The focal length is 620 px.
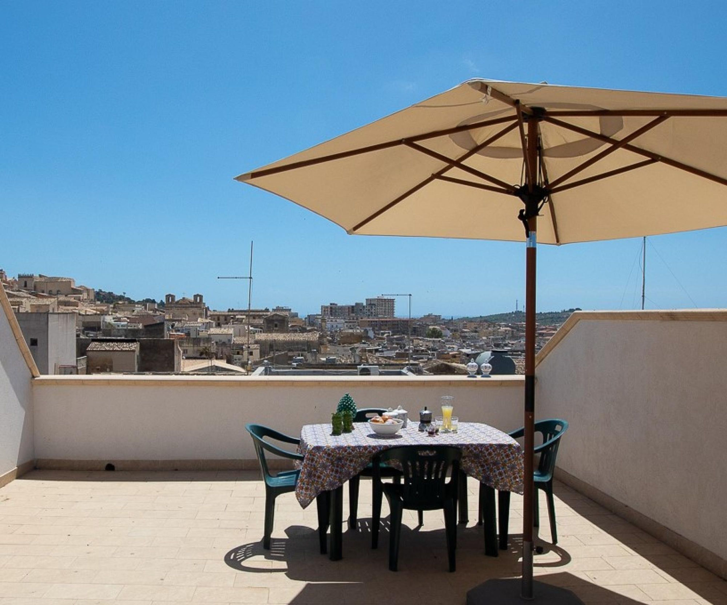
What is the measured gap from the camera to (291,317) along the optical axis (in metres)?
61.2

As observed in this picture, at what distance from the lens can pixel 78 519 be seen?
4441 mm

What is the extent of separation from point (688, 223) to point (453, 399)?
2.99m

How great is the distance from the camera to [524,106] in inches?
106

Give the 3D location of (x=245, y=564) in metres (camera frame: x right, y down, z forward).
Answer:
(-0.70, 1.55, 3.64)

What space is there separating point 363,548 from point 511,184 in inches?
99.8

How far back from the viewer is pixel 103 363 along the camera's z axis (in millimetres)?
21281

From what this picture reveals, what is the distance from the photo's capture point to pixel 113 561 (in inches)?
144

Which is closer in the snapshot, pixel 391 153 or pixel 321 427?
pixel 391 153

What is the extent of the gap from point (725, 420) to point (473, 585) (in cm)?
169

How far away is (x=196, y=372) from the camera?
1919 centimetres

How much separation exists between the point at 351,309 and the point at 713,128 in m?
64.6

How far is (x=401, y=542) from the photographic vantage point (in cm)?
406

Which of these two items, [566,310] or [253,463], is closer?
[253,463]

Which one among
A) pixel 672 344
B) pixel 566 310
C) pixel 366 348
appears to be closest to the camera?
pixel 672 344

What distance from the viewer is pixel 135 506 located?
4758 millimetres

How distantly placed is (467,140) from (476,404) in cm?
351

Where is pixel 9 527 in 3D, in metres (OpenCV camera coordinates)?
(-2.43, 1.55, 4.23)

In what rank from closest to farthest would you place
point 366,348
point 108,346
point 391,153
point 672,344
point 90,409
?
1. point 391,153
2. point 672,344
3. point 90,409
4. point 108,346
5. point 366,348

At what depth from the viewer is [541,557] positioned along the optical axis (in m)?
3.81

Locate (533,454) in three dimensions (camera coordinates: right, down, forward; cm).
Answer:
(79, 71, 286)

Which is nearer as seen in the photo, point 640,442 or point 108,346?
point 640,442

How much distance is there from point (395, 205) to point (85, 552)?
114 inches
